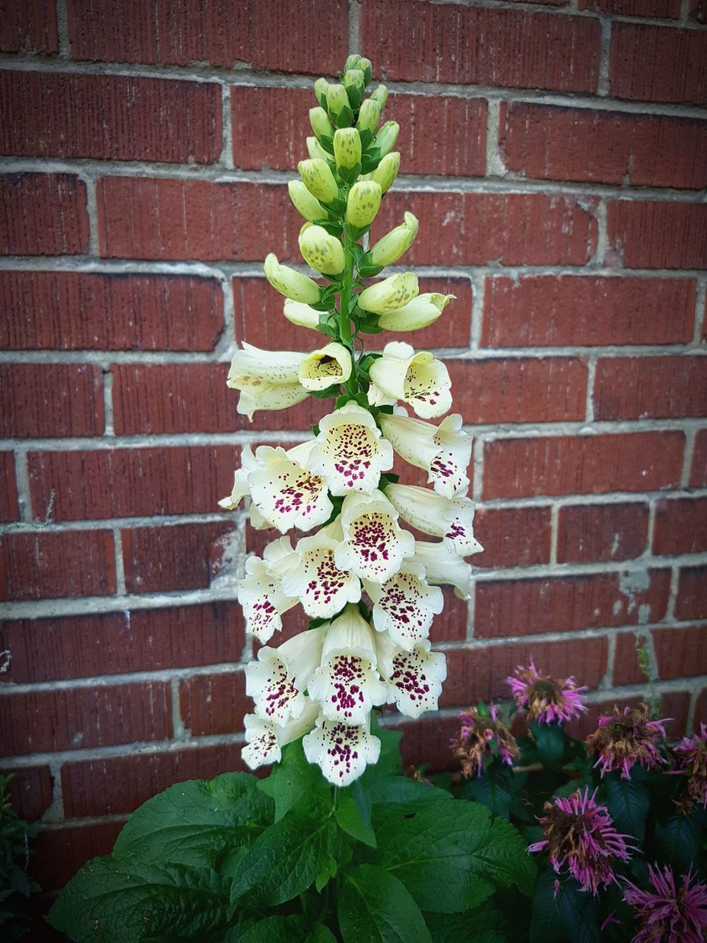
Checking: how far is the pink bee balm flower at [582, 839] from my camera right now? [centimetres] 53.8
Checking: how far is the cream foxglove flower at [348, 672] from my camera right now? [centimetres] 46.3
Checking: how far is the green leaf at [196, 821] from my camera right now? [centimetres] 54.0
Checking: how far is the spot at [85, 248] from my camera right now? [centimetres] 61.6
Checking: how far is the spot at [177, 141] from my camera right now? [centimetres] 61.5
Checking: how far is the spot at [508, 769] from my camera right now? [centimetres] 61.9
